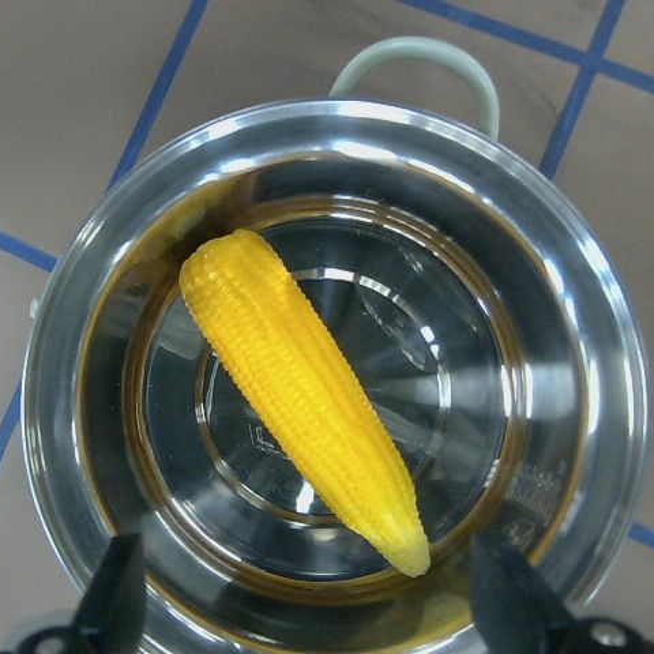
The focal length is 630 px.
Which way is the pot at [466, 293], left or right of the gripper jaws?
Should be right.

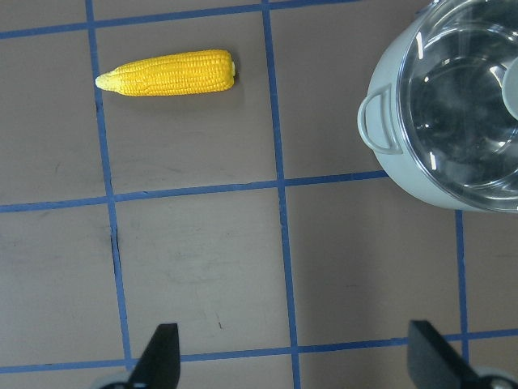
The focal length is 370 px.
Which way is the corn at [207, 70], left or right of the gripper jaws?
Should be left.

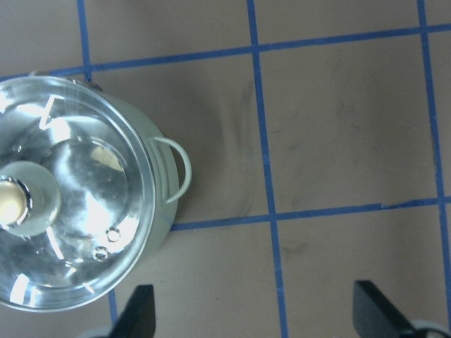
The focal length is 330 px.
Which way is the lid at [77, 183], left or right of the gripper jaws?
Should be left.

